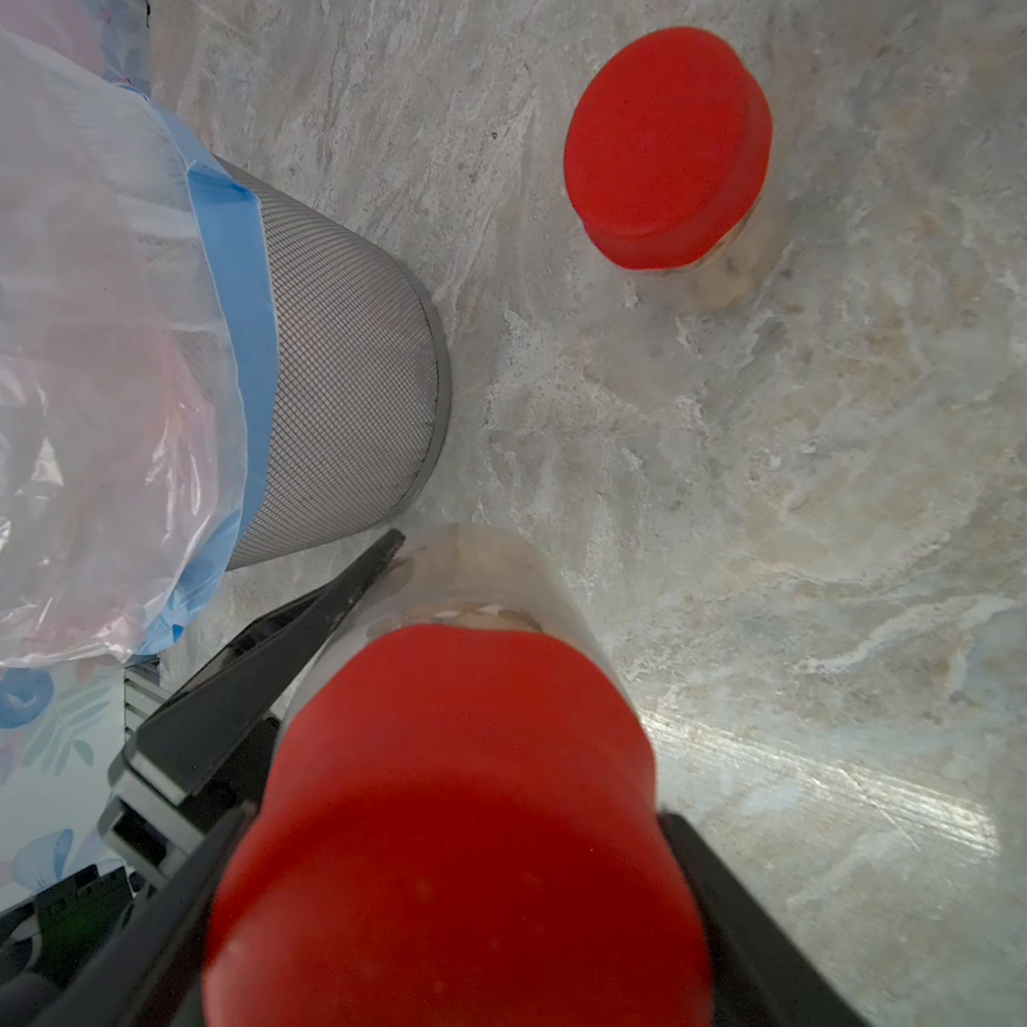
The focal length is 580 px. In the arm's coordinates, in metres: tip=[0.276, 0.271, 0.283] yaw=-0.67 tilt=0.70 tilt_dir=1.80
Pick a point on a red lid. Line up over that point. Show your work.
Red lid: at (673, 119)
Where the gripper would land: (734, 589)
Error right in the image ≈ -0.004 m
Error up in the image ≈ 0.173 m
Image right, in the arm's axes = (cos(yaw), sin(yaw)) = (cos(-0.67), sin(-0.67)) = (0.784, -0.621)
Image up, in the arm's axes = (-sin(yaw), cos(yaw)) = (0.621, 0.784)
Move = error right × image right + error up × image up = -0.004 × (0.784, -0.621) + 0.173 × (0.621, 0.784) = (0.104, 0.138) m
New position = tip + move = (0.276, 0.271) + (0.104, 0.138) = (0.380, 0.409) m
Length of the move = √(0.104² + 0.138²) = 0.173 m
Lined up to begin with (within 0.02 m)? 0.173 ≥ 0.02, so no
